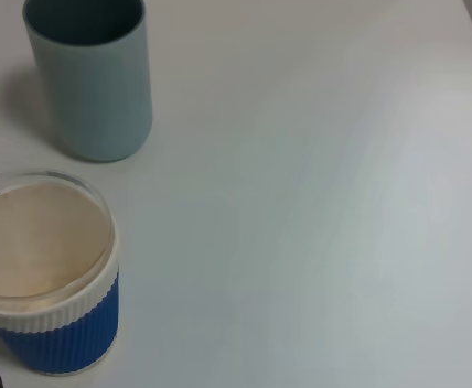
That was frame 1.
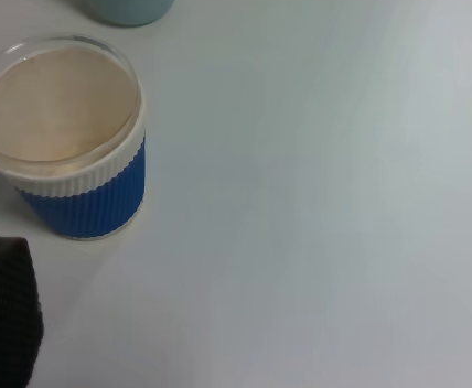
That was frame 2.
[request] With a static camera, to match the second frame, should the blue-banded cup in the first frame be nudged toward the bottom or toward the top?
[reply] toward the top
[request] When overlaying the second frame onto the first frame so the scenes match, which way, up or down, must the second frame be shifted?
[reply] down
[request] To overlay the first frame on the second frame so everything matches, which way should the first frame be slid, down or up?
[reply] up
